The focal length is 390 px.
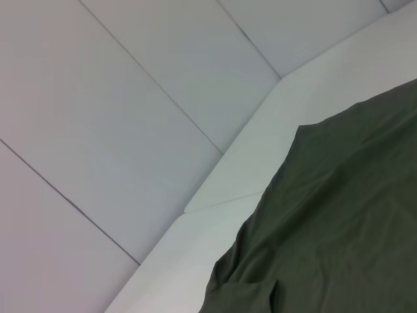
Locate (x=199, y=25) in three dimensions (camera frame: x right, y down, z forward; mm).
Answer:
(-38, -396, 1177)

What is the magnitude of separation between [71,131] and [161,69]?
30.5cm

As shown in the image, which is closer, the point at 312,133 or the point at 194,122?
the point at 312,133

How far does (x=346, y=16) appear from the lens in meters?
1.04

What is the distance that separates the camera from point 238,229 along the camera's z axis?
683 mm

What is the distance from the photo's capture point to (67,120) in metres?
0.93

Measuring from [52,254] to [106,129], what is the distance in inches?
12.31

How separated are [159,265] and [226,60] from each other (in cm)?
65.9

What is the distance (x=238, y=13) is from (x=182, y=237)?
705mm

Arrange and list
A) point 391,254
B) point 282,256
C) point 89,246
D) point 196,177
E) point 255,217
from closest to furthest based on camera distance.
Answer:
point 391,254, point 282,256, point 255,217, point 89,246, point 196,177

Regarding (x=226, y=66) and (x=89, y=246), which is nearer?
(x=89, y=246)

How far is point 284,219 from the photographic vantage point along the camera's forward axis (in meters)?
0.56

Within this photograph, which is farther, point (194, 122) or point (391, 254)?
point (194, 122)

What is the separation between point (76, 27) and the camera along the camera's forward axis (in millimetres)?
988

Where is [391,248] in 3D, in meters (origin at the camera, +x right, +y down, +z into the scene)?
(0.175, 0.087, 0.388)

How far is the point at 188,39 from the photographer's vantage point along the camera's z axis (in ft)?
3.77

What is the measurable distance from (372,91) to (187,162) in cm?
52.5

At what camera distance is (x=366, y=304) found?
36.2 cm

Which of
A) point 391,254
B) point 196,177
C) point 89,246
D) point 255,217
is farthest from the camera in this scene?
point 196,177

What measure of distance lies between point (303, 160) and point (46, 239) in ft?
1.85

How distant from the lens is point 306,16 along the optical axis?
1.10 meters

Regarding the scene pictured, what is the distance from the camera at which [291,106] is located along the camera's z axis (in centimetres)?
100.2

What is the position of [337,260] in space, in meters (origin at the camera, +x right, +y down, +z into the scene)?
(0.136, 0.110, 0.433)
